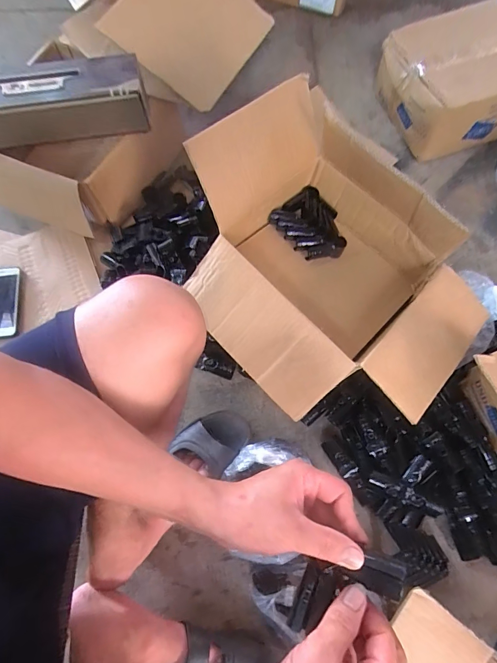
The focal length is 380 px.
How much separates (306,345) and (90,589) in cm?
49.5

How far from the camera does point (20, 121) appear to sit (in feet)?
2.684

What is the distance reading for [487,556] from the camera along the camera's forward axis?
61.8cm

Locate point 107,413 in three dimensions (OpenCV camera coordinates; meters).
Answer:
(-0.129, 0.077, 0.347)

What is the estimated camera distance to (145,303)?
37.9 centimetres

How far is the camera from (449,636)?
1.508 feet

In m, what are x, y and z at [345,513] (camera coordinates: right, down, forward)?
(0.086, 0.163, 0.323)

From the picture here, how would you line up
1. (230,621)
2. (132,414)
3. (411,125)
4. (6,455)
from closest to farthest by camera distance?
(6,455), (132,414), (230,621), (411,125)

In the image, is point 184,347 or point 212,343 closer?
point 184,347

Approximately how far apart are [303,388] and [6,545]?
0.424m

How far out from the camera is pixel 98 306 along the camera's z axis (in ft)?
1.274

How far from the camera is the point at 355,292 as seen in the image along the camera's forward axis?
738 mm

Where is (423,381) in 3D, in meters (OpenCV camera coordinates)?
(0.286, 0.084, 0.607)

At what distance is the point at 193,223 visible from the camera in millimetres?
811

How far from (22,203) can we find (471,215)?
107.2 cm

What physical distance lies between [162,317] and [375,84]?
1.047 m

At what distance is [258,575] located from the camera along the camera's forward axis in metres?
0.593

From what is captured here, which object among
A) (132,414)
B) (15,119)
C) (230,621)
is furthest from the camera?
(15,119)

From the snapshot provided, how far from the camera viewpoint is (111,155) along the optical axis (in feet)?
2.805

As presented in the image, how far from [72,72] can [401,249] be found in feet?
2.431

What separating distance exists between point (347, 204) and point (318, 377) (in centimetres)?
38.6

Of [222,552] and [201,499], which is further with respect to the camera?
[222,552]

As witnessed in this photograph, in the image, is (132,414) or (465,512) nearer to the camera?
(132,414)
